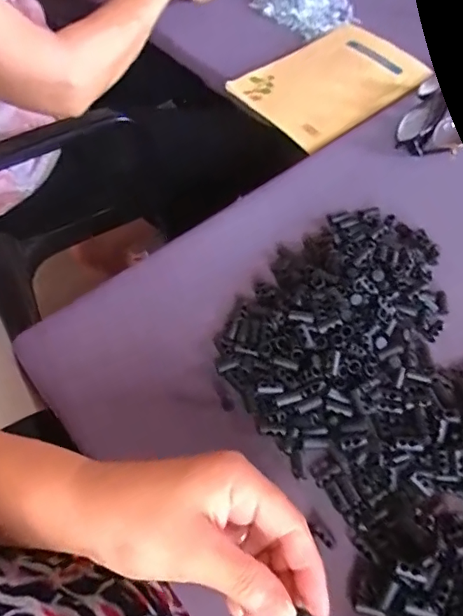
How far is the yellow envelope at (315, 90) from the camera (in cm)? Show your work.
Endpoints: (225, 87), (432, 71)
Physical size ≈ 24.5 cm
Size in the image = √((432 − 225)² + (87 − 71)²) = 208 px
Focal length ≈ 490 px
Distance = focal length × physical size ÷ size in the image = 490 × 24.5 ÷ 208 = 57.7 cm
